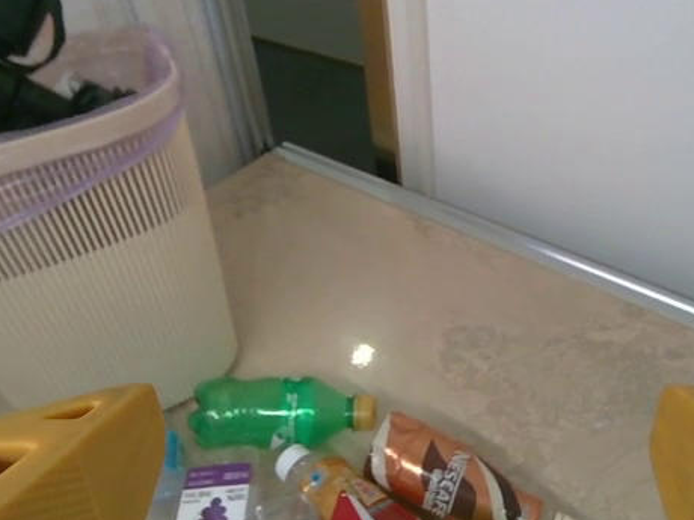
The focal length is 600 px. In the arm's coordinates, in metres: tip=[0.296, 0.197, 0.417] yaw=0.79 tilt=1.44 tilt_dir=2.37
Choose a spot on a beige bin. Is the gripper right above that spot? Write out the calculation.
Beige bin: at (71, 270)
Where the gripper would land: below the picture
Gap right in the picture ≈ -0.258 m
Gap up in the picture ≈ 0.264 m
Picture right, in the arm's axes = (cos(yaw), sin(yaw)) = (cos(0.79), sin(0.79)) = (0.704, 0.710)
Picture up, in the arm's axes = (-sin(yaw), cos(yaw)) = (-0.710, 0.704)
Move = gap right × picture right + gap up × picture up = -0.258 × (0.704, 0.710) + 0.264 × (-0.710, 0.704) = (-0.369, 0.003) m
New position = tip + move = (0.296, 0.197) + (-0.369, 0.003) = (-0.073, 0.200) m
Length of the move = √((-0.369)² + 0.003²) = 0.369 m
Lined up (within 0.02 m)? 0.369 ≥ 0.02, so no
